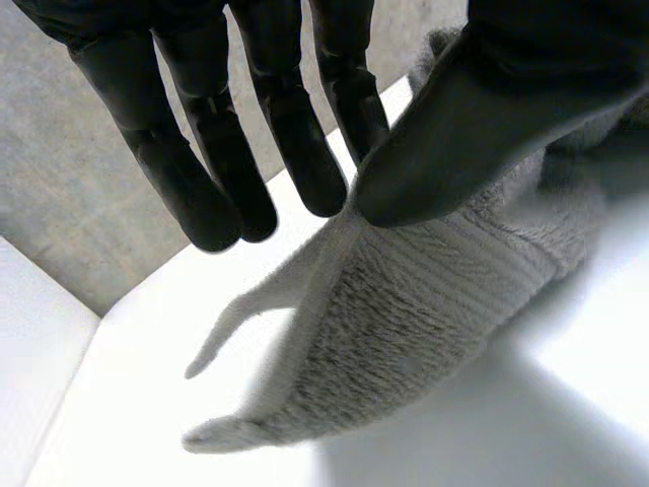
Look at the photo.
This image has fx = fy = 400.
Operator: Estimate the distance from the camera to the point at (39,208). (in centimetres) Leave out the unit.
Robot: 61.5
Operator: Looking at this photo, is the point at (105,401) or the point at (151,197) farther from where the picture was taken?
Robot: point at (151,197)
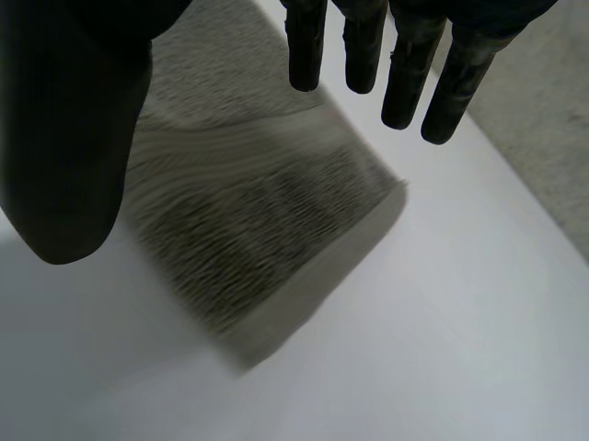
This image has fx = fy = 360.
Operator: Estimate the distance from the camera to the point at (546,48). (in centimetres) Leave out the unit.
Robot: 51.8
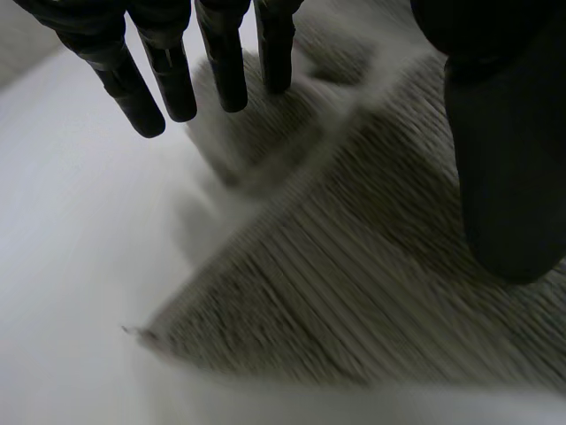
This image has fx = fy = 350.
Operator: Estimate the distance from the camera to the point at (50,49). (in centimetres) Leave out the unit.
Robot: 54.1
